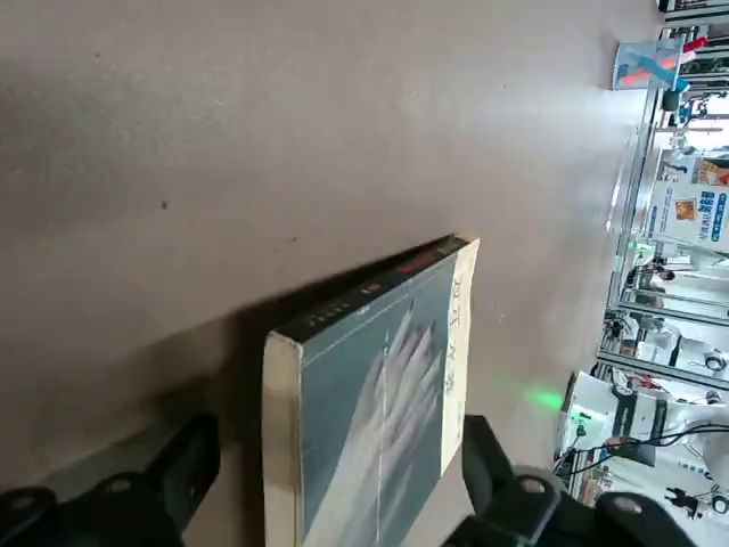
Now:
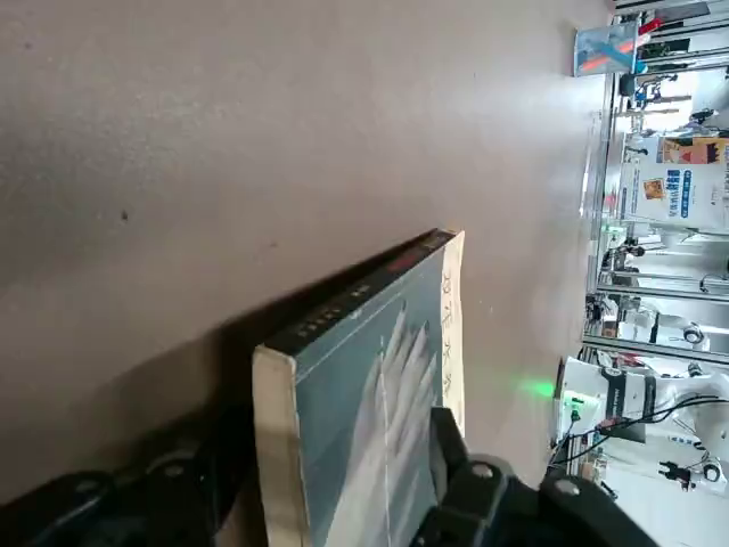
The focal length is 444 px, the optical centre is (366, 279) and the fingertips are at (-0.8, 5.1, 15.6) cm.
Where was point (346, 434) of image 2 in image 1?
[344, 419]
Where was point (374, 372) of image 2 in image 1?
[376, 365]
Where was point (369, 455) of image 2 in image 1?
[365, 442]
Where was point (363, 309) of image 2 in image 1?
[372, 306]
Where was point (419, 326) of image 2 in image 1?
[425, 326]
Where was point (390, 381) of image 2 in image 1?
[392, 375]
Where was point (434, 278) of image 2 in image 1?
[444, 282]
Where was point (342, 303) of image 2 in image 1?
[351, 299]
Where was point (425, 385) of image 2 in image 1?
[426, 383]
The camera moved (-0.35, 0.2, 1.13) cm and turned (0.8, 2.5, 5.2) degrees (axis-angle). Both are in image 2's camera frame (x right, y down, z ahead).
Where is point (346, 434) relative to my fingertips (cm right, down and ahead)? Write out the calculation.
In image 1: (344, 419)
Lens distortion: small
With the camera's turn undone = (344, 419) rotated by (-0.8, -2.5, -5.2) degrees = (338, 429)
Parallax in x = 338 - 346 = -8 px, too small to triangulate
Estimated depth: about 15.2 cm
Right of the camera = (x - centre x) * depth / focal length = (346 - 366) * 15.2 / 444 = -0.7 cm
Down from the camera = (y - centre y) * depth / focal length = (434 - 279) * 15.2 / 444 = 5.3 cm
Offset = (right, down, depth) - fingertips = (-0.7, 5.3, 15.2) - (-0.8, 5.1, 15.6) = (0.1, 0.2, -0.4) cm
Between the fingers? yes
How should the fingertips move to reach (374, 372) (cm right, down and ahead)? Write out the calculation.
In image 1: (376, 365)
Lens distortion: small
With the camera's turn undone = (376, 365) rotated by (-0.8, -2.5, -5.2) degrees = (365, 371)
Parallax in x = 365 - 374 = -9 px, too small to triangulate
Estimated depth: about 17.2 cm
Right of the camera = (x - centre x) * depth / focal length = (374 - 366) * 17.2 / 444 = 0.3 cm
Down from the camera = (y - centre y) * depth / focal length = (372 - 279) * 17.2 / 444 = 3.6 cm
Offset = (right, down, depth) - fingertips = (0.3, 3.6, 17.2) - (-0.8, 5.1, 15.6) = (1.1, -1.5, 1.6) cm
Between the fingers? no
